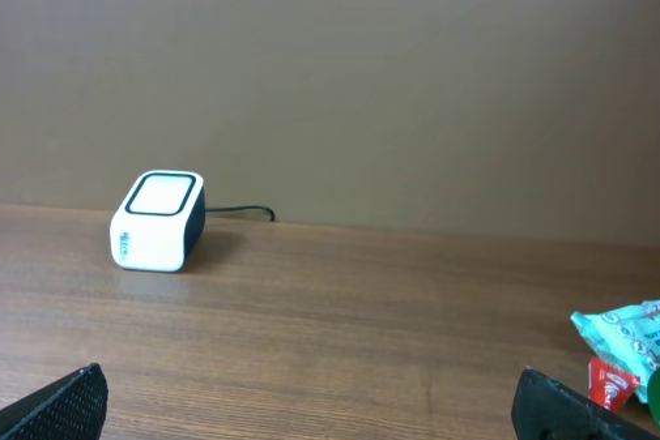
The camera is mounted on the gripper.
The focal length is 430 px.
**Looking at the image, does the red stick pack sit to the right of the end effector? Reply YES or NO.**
YES

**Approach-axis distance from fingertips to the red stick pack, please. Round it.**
Something like 7 in.

